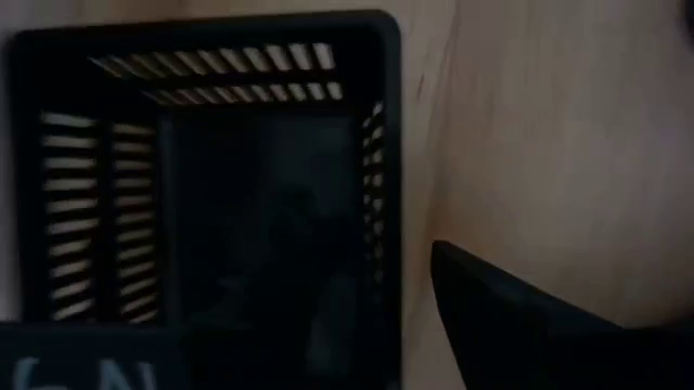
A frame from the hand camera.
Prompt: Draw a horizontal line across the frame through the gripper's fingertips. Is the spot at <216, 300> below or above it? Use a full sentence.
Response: The spot at <216, 300> appears below the gripper's fingertips in the frame.

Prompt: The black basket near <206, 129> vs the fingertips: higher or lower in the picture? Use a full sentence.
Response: The black basket near <206, 129> is higher in the picture.

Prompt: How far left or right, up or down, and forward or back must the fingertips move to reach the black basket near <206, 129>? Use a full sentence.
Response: To land the fingertips on the black basket near <206, 129>, translate the gripper 0.067 m left, 0.034 m up and 0.044 m forward.

